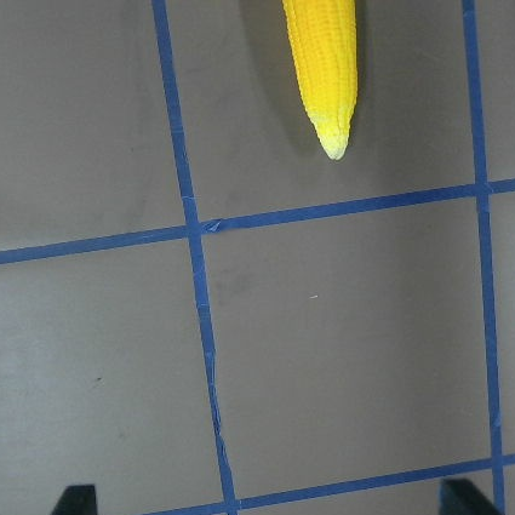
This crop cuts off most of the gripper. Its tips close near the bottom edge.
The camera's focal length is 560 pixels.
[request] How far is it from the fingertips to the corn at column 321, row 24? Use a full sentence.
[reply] The corn at column 321, row 24 sits 34.0 cm from the gripper's fingertips.
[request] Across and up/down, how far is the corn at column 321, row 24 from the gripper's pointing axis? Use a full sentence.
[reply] To center the corn at column 321, row 24 on the tool axis, the gripper moves 5.4 cm right and 21.9 cm up.
